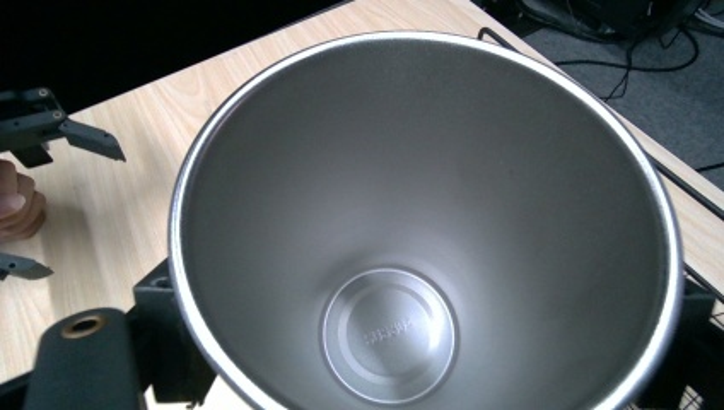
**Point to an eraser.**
I can't tell, because I don't see any eraser.

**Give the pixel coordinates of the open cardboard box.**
The camera can't see the open cardboard box from here.

